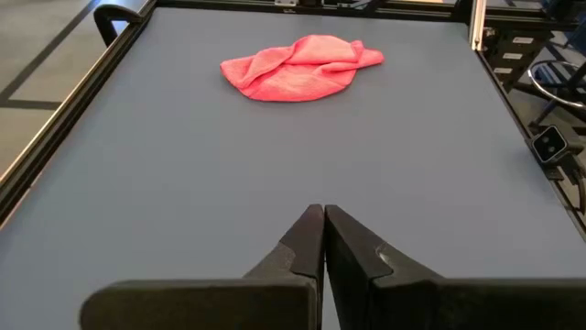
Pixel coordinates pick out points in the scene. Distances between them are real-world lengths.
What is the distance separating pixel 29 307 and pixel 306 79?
44.4 centimetres

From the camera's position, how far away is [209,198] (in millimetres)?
372

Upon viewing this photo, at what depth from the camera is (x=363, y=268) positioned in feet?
0.204

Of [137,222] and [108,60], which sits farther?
[108,60]

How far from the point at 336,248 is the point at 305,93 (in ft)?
1.370

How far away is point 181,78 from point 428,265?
0.466 metres

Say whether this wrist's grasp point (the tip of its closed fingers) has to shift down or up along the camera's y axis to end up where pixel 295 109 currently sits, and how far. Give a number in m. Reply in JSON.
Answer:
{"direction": "up", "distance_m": 0.112}

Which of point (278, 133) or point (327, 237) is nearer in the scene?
point (327, 237)

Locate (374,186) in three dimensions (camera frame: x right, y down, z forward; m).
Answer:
(0.104, 0.025, 0.394)

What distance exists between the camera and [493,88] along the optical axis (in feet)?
1.746

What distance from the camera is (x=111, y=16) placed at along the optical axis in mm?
563

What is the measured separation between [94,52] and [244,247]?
1.794 m

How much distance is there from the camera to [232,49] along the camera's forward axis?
559 mm

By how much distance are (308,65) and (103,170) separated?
0.349m

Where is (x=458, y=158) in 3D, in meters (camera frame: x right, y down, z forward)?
(0.238, -0.014, 0.432)

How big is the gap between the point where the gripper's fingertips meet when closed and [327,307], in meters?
0.218

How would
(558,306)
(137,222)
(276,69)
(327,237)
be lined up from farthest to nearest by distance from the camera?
1. (276,69)
2. (137,222)
3. (327,237)
4. (558,306)

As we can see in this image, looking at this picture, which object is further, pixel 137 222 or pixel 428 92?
pixel 428 92

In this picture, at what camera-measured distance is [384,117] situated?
472mm

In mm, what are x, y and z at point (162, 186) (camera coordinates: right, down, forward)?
(-170, 24, 378)

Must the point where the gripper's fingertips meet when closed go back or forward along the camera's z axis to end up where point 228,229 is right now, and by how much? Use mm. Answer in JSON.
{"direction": "forward", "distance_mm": 239}

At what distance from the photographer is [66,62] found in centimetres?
154.6

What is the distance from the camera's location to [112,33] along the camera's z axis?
58.2 centimetres

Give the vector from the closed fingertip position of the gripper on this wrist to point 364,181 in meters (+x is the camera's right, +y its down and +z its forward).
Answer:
(0.083, -0.001, 0.289)

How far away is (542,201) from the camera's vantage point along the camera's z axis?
1.294 feet

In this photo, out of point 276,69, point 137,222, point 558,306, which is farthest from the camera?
point 276,69

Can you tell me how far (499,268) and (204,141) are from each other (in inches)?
15.92
